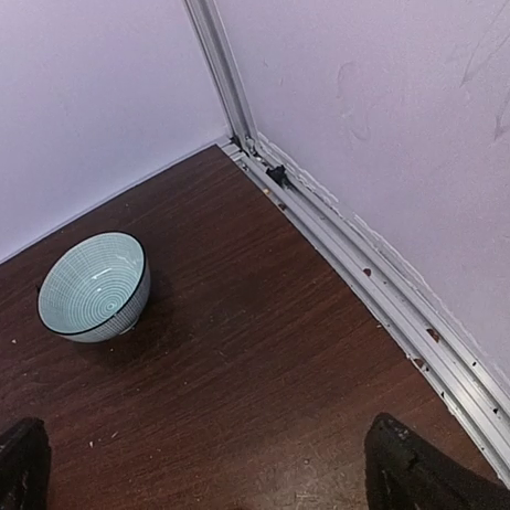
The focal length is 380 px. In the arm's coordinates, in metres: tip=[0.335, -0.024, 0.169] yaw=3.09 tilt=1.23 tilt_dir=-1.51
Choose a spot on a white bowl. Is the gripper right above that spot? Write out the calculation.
White bowl: at (95, 291)
Spot straight below the gripper: (288, 497)
Offset right in the image ≈ -0.155 m
Offset up in the image ≈ 0.191 m
Image right, in the arm's axes = (cos(yaw), sin(yaw)) = (cos(3.09), sin(3.09)) = (-0.999, 0.052)
Image up, in the arm's axes = (-sin(yaw), cos(yaw)) = (-0.052, -0.999)
Move = offset right * image right + offset up * image up = -0.155 * (-0.999, 0.052) + 0.191 * (-0.052, -0.999) = (0.145, -0.199) m
Target = tip + move = (0.335, -0.024) + (0.145, -0.199) = (0.480, -0.223) m
Length of the move = sqrt(0.145^2 + (-0.199)^2) = 0.246 m
Lined up (within 0.02 m)? 0.246 >= 0.02, so no
